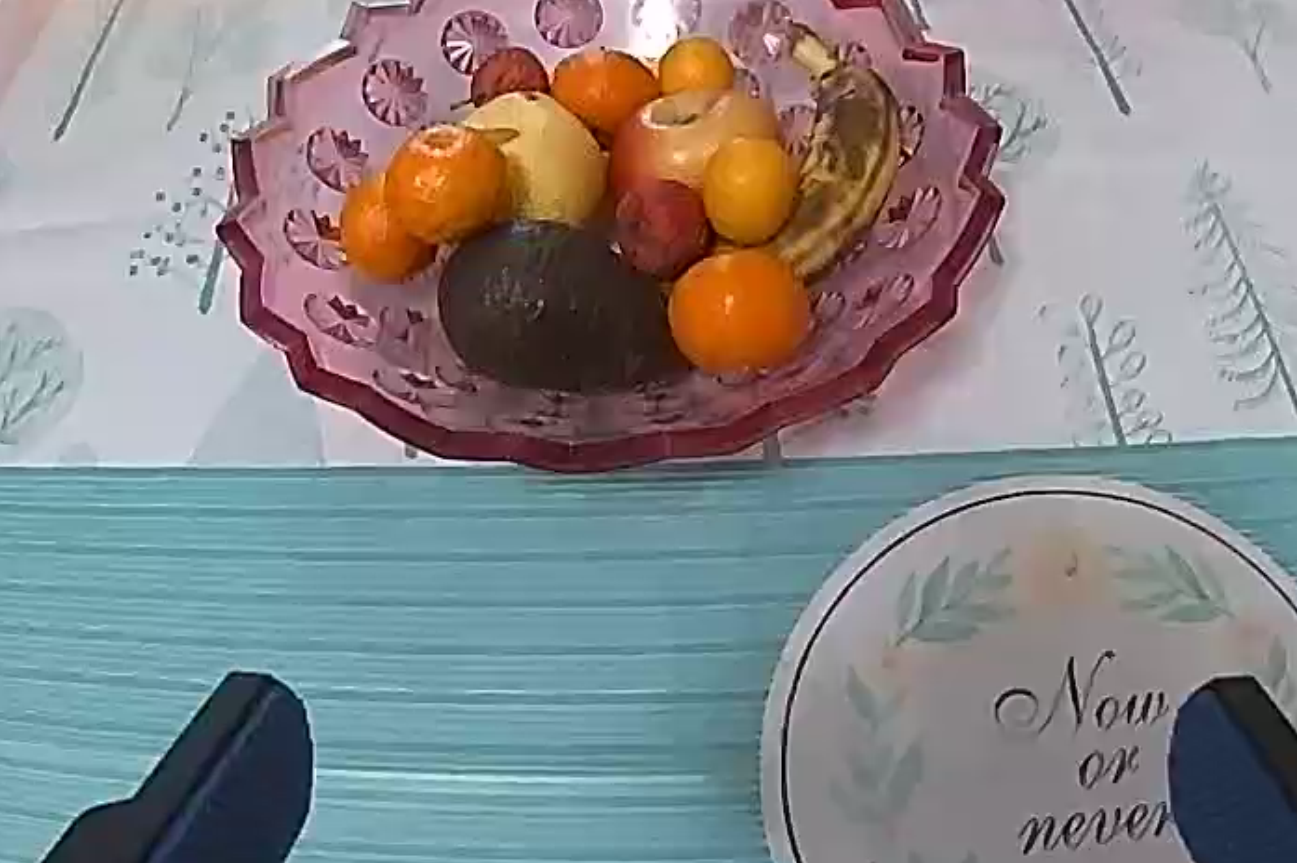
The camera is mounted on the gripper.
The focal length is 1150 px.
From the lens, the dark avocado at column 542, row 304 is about 36 centimetres away.
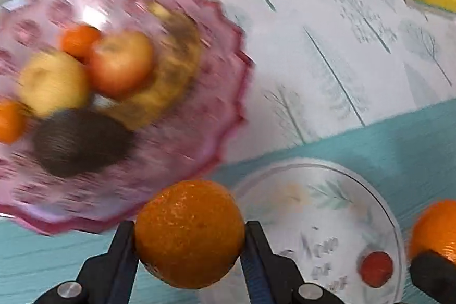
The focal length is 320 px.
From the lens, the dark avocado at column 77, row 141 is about 23 centimetres away.
